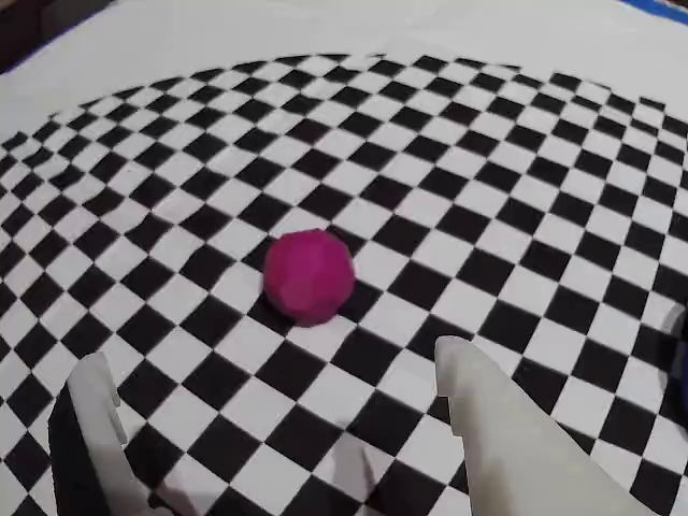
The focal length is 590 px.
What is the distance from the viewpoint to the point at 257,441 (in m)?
0.191

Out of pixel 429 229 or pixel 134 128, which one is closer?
pixel 429 229

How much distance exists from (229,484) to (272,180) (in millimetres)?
153

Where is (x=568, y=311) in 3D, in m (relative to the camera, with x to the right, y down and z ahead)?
(0.073, 0.023, 0.229)

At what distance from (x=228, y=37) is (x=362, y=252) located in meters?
0.237

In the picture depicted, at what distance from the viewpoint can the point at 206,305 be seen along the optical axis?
0.753 feet

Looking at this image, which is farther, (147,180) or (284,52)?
(284,52)

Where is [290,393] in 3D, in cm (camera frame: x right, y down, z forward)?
(-3.4, 5.0, 20.4)

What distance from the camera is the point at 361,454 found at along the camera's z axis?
0.189 meters

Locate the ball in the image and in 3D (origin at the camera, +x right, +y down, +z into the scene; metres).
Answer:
(309,275), at (-0.027, 0.008, 0.203)

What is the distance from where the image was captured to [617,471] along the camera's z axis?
0.590 ft

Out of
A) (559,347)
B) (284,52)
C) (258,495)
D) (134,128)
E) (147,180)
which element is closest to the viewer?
(258,495)

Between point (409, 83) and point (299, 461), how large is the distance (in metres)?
0.237

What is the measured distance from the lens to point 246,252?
9.82 inches

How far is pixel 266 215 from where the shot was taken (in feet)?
0.871

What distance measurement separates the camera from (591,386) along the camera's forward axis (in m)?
0.205

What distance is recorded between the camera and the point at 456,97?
1.097ft

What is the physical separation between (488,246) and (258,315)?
101 mm
